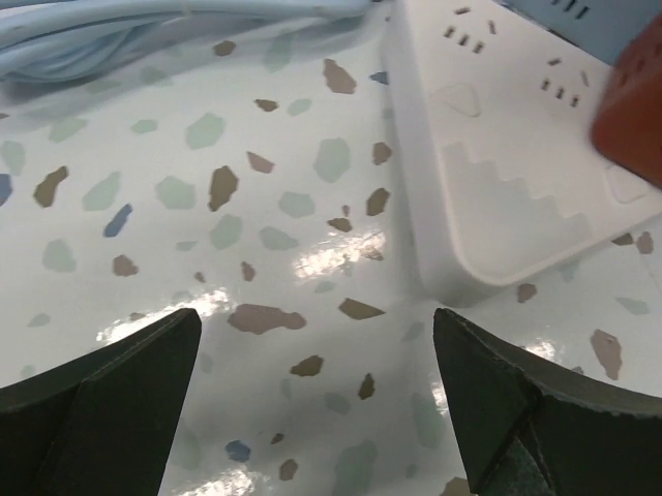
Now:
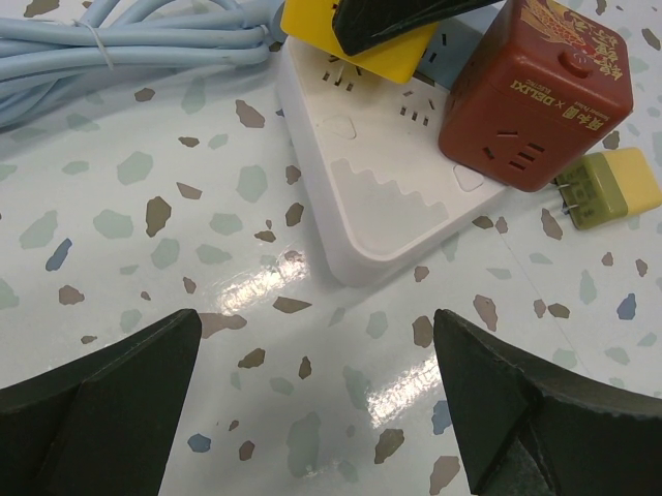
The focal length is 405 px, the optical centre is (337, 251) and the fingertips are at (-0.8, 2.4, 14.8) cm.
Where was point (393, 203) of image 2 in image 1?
[518, 207]
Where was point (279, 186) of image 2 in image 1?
[363, 166]
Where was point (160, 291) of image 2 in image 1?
[216, 275]
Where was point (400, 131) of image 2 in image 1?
[540, 113]
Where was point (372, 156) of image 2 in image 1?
[498, 142]
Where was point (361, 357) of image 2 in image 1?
[436, 385]
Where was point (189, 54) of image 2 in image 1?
[276, 2]
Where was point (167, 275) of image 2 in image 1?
[225, 257]
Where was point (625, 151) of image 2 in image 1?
out of view
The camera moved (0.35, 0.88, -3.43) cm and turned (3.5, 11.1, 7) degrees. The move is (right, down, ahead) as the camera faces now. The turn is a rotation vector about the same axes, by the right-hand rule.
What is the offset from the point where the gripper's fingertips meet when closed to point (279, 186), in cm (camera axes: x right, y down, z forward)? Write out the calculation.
In image 1: (363, 166)
Lens distortion: small
With the camera's turn undone = (363, 166) rotated by (-3.5, -11.1, -7) degrees = (275, 193)
Parallax in y = 193 - 186 = 7 px, too small to triangulate
Estimated depth ≈ 21.4 cm
Right of the camera = (x - centre x) × depth / focal length = (279 - 337) × 21.4 / 405 = -3.1 cm
Down from the camera = (y - centre y) × depth / focal length = (186 - 251) × 21.4 / 405 = -3.4 cm
Offset = (right, down, depth) - fingertips = (-3.1, -3.4, 21.4) - (-0.8, 2.4, 14.8) = (-2.3, -5.8, 6.6) cm
Between the fingers? no
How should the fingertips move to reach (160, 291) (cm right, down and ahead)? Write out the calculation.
In image 1: (216, 275)
Lens distortion: small
With the camera's turn undone = (216, 275) rotated by (-3.5, -11.1, -7) degrees = (129, 324)
Parallax in y = 324 - 291 = 33 px
Pixels from centre = 324 - 251 = 73 px
Depth = (focal length × move down - pixels from centre × move ahead) / parallax = (405 × 0.88 - 73 × (-3.43)) / 33 = (356.4 - (-250.39)) / 33 = 606.79 / 33 = 18.4 cm
Right of the camera = (x - centre x) × depth / focal length = (160 - 337) × 18.4 / 405 = -8.0 cm
Down from the camera = (y - centre y) × depth / focal length = (291 - 251) × 18.4 / 405 = 1.8 cm
Offset = (right, down, depth) - fingertips = (-8.0, 1.8, 18.4) - (-0.8, 2.4, 14.8) = (-7.2, -0.6, 3.6) cm
Between the fingers? no
